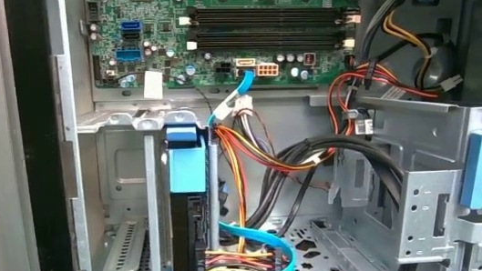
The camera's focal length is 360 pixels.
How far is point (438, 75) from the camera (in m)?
0.355
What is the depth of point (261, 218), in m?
0.319
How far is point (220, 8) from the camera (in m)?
0.322
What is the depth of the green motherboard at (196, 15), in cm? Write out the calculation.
Real size ≈ 23.3 cm
Edge pixels: (87, 15), (348, 15)
Apparent size = 348 − 87 = 261 px
Distance from the camera = focal length × real size / apparent size = 360 × 23.3 / 261 = 32.1 cm
